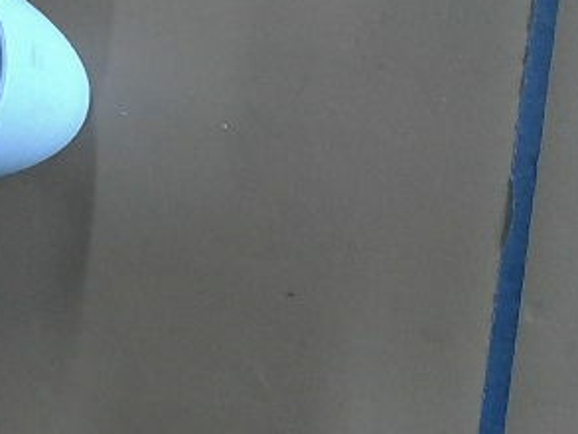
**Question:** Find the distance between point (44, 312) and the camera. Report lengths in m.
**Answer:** Estimated at 0.389 m.

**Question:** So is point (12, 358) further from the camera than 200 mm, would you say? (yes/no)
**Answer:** Yes

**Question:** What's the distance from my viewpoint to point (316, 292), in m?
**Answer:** Estimated at 0.373 m.

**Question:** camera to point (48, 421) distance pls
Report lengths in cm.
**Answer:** The camera is 39.0 cm from point (48, 421).

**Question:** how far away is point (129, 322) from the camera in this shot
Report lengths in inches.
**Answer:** It's roughly 15.1 in from the lens.

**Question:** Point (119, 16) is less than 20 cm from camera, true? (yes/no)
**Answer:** No

